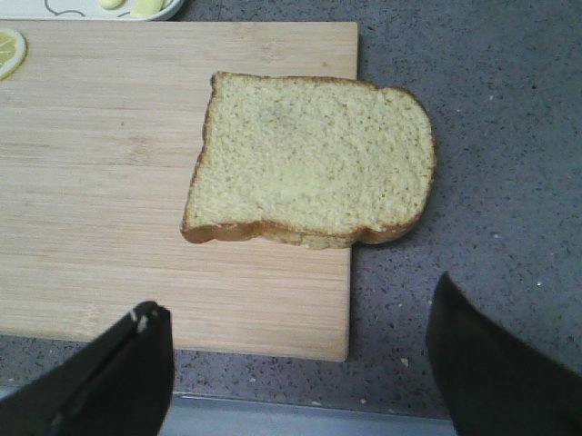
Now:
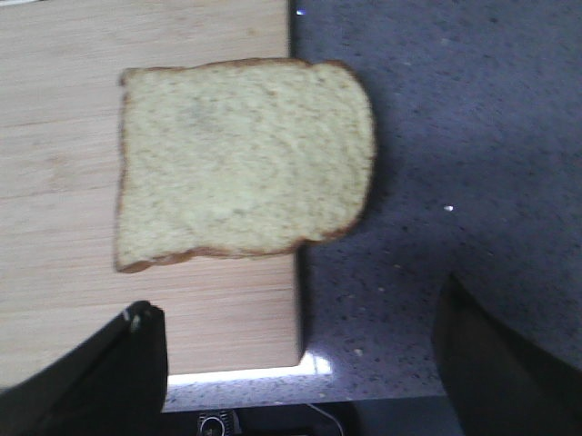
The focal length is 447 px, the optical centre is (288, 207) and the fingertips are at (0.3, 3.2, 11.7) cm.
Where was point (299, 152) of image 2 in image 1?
[365, 154]
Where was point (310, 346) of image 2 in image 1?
[355, 348]
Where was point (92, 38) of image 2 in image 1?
[187, 52]
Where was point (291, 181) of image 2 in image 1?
[357, 176]
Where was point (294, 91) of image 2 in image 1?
[363, 106]
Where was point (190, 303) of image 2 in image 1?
[243, 280]
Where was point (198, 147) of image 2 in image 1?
[274, 138]
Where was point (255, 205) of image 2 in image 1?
[322, 192]
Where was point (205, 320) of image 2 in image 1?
[255, 297]
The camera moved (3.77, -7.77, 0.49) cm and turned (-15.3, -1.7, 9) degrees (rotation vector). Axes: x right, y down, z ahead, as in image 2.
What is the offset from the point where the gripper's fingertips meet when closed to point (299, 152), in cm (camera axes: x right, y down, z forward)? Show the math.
Same point in image 1: (365, 154)
Lens distortion: small
Without the rotation = (365, 154) rotated by (15.3, 1.7, -9) degrees = (365, 12)
Disparity in y = 12 − 152 = -140 px
Pixels from centre = 12 − 207 = -195 px
Depth = (focal length × move down − pixels from centre × move ahead) ÷ disparity = (447 × (-7.77) − (-195) × 0.49) ÷ (-140) = (-3473.19 − (-95.55)) ÷ (-140) = -3377.64 ÷ (-140) = 24.1 cm
Right of the camera = (x − centre x) × depth ÷ focal length = (299 − 288) × 24.1 ÷ 447 = 0.6 cm
Down from the camera = (y − centre y) × depth ÷ focal length = (152 − 207) × 24.1 ÷ 447 = -3.0 cm
From the fingertips = (right, down, depth) − fingertips = (0.6, -3.0, 24.1) − (0.3, 3.2, 11.7) = (0.3, -6.2, 12.4) cm
Between the fingers? no
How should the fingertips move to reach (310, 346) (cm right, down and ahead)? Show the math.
Same point in image 1: (355, 348)
Lens distortion: small
Without the rotation = (355, 348) rotated by (15.3, 1.7, -9) degrees = (377, 213)
Disparity in y = 213 − 346 = -133 px
Pixels from centre = 213 − 207 = 6 px
Depth = (focal length × move down − pixels from centre × move ahead) ÷ disparity = (447 × (-7.77) − 6 × 0.49) ÷ (-133) = (-3473.19 − 2.94) ÷ (-133) = -3476.13 ÷ (-133) = 26.1 cm
Right of the camera = (x − centre x) × depth ÷ focal length = (310 − 288) × 26.1 ÷ 447 = 1.3 cm
Down from the camera = (y − centre y) × depth ÷ focal length = (346 − 207) × 26.1 ÷ 447 = 8.1 cm
From the fingertips = (right, down, depth) − fingertips = (1.3, 8.1, 26.1) − (0.3, 3.2, 11.7) = (1.0, 4.9, 14.4) cm
Between the fingers? no
